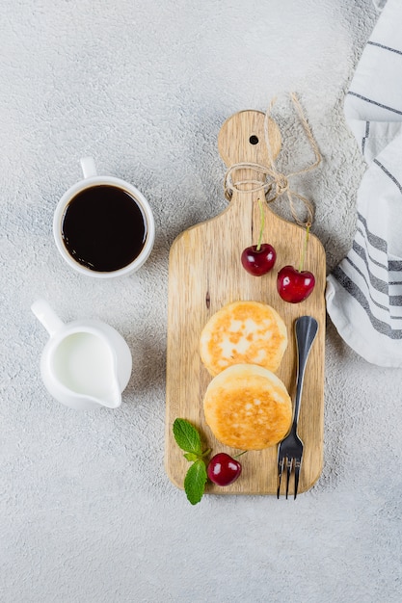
What's your best estimate of how long the green mint sprig at (192, 457) is?
1: 0.03 meters
2: 0.07 meters
Answer:
2: 0.07 meters
What's your best estimate of how long the white milk jug at (83, 361) is?
1: 0.11 meters
2: 0.20 meters
Answer:
1: 0.11 meters
What's your best estimate of how long the black fork at (292, 437) is?
1: 0.27 meters
2: 0.15 meters
Answer:
2: 0.15 meters
